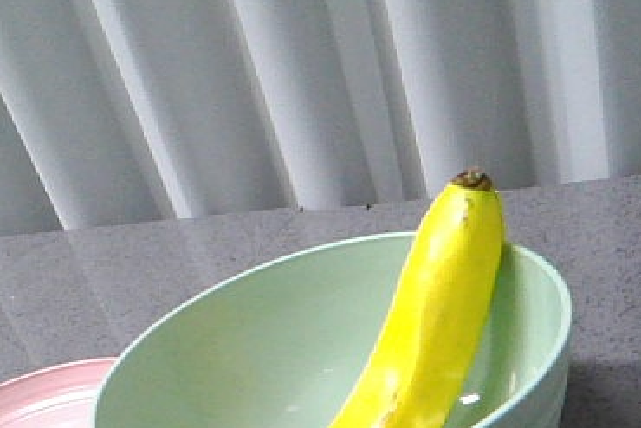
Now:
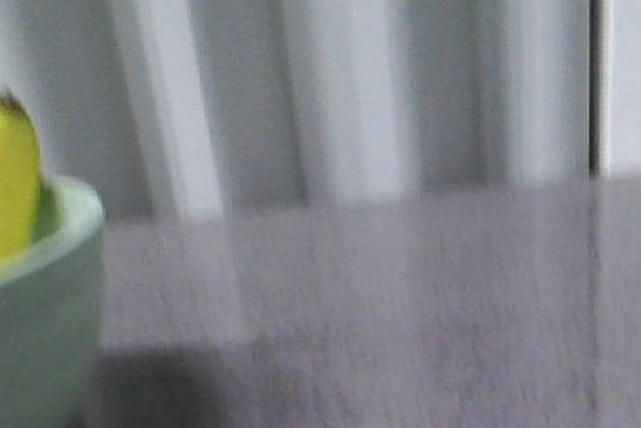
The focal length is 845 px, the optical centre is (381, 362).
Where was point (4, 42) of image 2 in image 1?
[416, 29]
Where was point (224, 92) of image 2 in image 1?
[621, 59]
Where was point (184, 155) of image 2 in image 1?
[575, 122]
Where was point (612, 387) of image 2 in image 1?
out of view
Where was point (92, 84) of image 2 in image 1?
[491, 58]
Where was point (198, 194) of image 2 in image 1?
[582, 151]
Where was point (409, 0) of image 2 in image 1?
out of view
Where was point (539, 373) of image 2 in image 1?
out of view
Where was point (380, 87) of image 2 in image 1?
out of view
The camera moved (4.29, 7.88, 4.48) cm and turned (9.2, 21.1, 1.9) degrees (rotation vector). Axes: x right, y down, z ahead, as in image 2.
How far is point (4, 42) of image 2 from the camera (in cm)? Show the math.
In image 1: (416, 29)
Lens distortion: small
With the camera's turn undone = (416, 29) rotated by (-9.2, -21.1, -1.9) degrees = (91, 169)
Parallax in y = 169 - 42 = 127 px
Pixels from centre = 169 - 362 = -193 px
Depth = (focal length * move down - pixels from centre * move ahead) / parallax = (845 * 7.88 - (-193) * 4.48) / 127 = (6658.6 - (-864.64)) / 127 = 7523.24 / 127 = 59.2 cm
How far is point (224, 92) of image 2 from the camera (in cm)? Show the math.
In image 1: (621, 59)
Lens distortion: small
With the camera's turn undone = (621, 59) rotated by (-9.2, -21.1, -1.9) degrees = (292, 211)
Parallax in y = 211 - 92 = 119 px
Pixels from centre = 211 - 362 = -151 px
Depth = (focal length * move down - pixels from centre * move ahead) / parallax = (845 * 7.88 - (-151) * 4.48) / 119 = (6658.6 - (-676.48)) / 119 = 7335.08 / 119 = 61.6 cm
